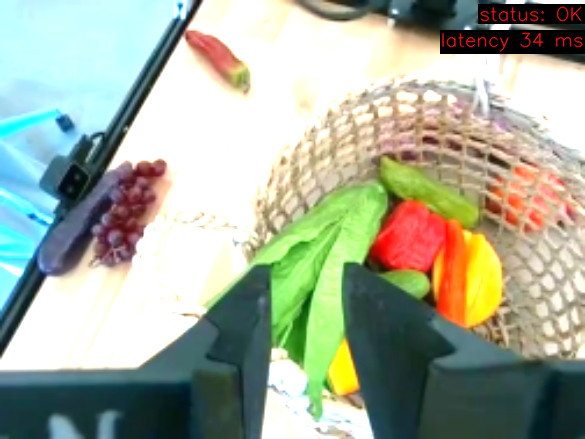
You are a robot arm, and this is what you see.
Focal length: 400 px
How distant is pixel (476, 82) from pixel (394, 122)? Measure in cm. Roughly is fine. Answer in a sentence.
Measured point to point, pixel (394, 122) and pixel (476, 82) are 9 centimeters apart.
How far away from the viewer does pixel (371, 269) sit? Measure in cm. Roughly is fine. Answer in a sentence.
Pixel (371, 269) appears at a camera distance of 40 centimeters.
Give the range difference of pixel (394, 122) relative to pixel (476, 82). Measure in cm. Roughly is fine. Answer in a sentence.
Compared with pixel (476, 82), pixel (394, 122) is farther from the lens by 8 centimeters.
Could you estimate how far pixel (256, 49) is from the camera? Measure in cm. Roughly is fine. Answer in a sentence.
The image puts pixel (256, 49) at a depth of 58 centimeters.
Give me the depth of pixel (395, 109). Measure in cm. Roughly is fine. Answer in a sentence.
From the lens, pixel (395, 109) is about 36 centimeters away.
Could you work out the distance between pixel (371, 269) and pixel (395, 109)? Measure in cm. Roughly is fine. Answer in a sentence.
The estimated distance from pixel (395, 109) to pixel (371, 269) is 16 centimeters.
